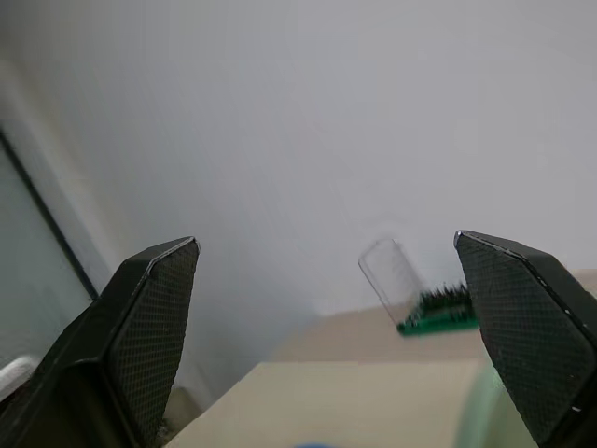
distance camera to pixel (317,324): 91cm
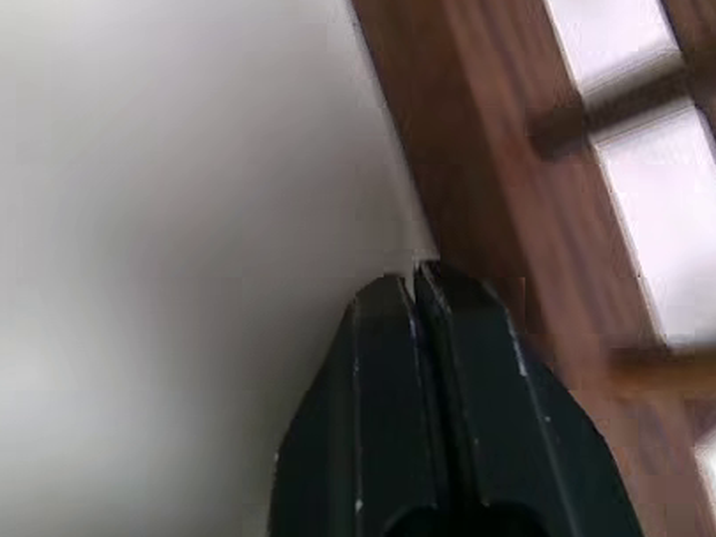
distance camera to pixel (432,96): 10cm
